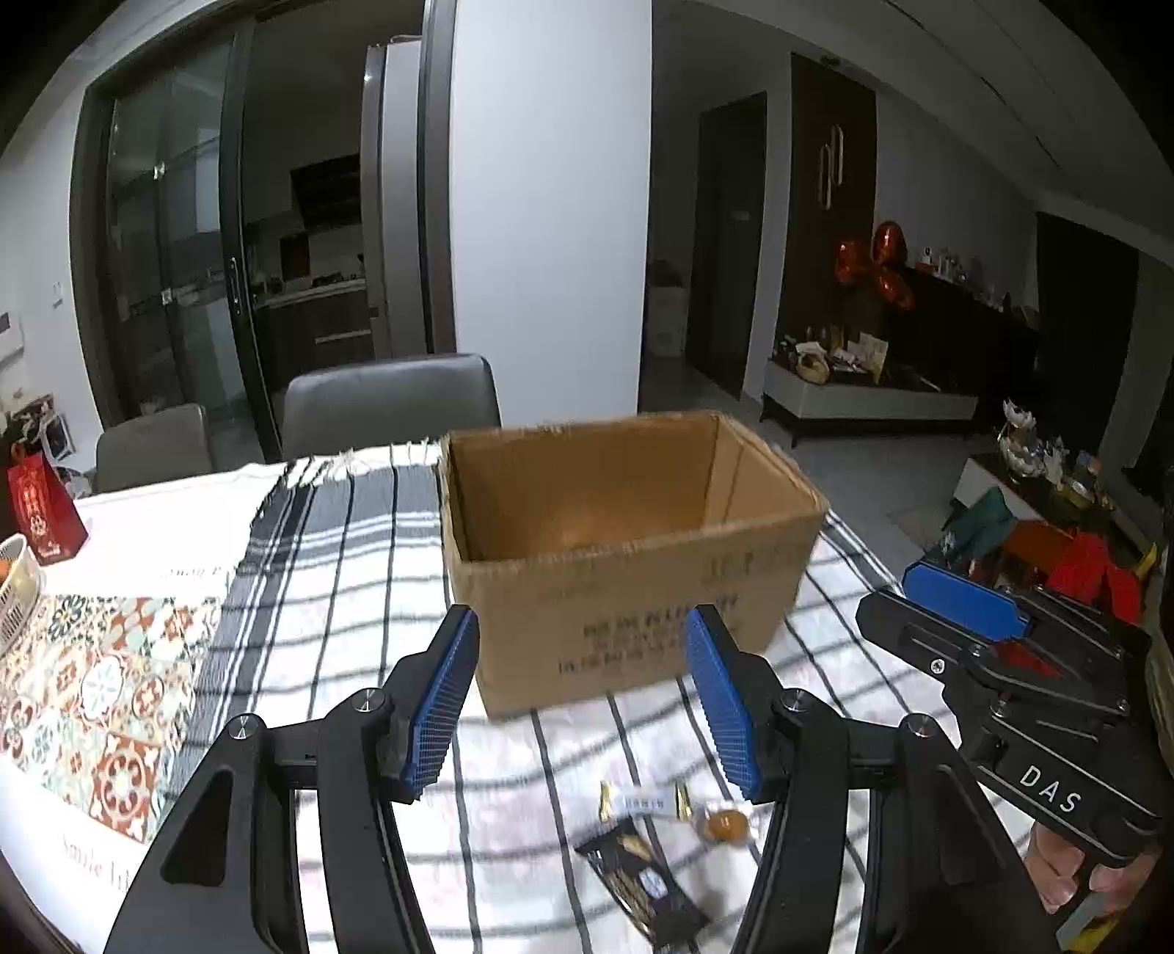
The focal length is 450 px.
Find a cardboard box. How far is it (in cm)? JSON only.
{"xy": [609, 531], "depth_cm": 40.8}
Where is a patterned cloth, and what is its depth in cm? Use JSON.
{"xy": [340, 588], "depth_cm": 39.3}
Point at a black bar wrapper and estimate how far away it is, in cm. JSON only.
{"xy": [642, 886], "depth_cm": 18.6}
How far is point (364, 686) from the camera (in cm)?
30.5
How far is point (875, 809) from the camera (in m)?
0.06
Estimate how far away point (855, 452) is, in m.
2.27
